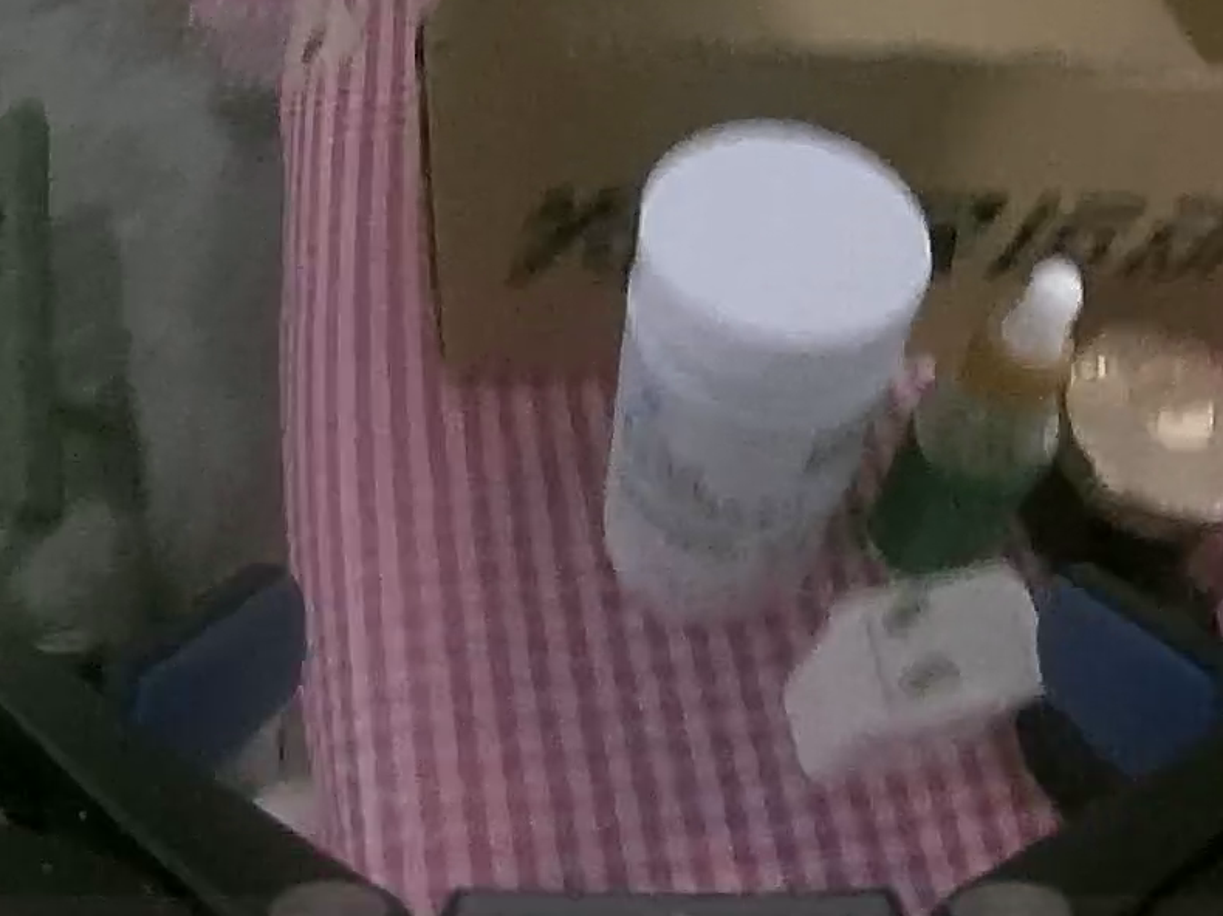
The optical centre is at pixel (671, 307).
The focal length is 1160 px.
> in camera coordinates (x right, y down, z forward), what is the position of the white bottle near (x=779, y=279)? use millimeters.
(19, -4, 194)
